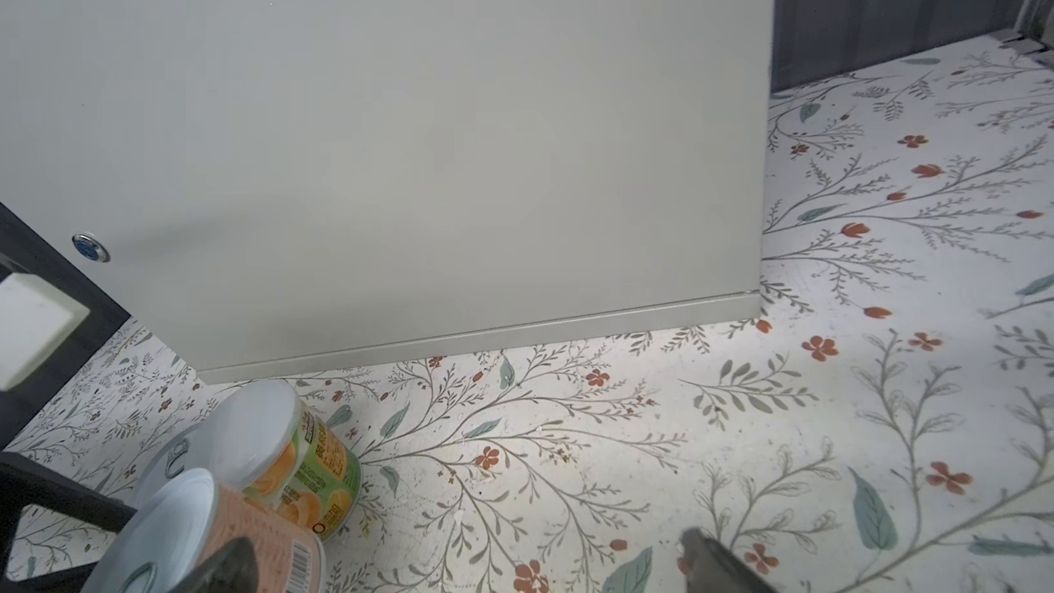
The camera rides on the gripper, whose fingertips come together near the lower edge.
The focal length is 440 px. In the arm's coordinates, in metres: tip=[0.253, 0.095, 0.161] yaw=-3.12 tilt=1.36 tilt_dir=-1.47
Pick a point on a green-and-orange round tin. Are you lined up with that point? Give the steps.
Green-and-orange round tin: at (319, 473)
Going straight down, the gripper lands: below the image
Error right in the image ≈ -0.144 m
Error up in the image ≈ 0.113 m
Image right, in the arm's axes = (cos(yaw), sin(yaw)) = (cos(-3.12), sin(-3.12)) = (-1.000, -0.022)
Image up, in the arm's axes = (-sin(yaw), cos(yaw)) = (0.022, -1.000)
Move = error right × image right + error up × image up = -0.144 × (-1.000, -0.022) + 0.113 × (0.022, -1.000) = (0.146, -0.110) m
New position = tip + move = (0.253, 0.095) + (0.146, -0.110) = (0.399, -0.015) m
Distance to move = √(0.146² + (-0.110)²) = 0.183 m
Lined up (within 0.02 m)? 0.183 ≥ 0.02, so no
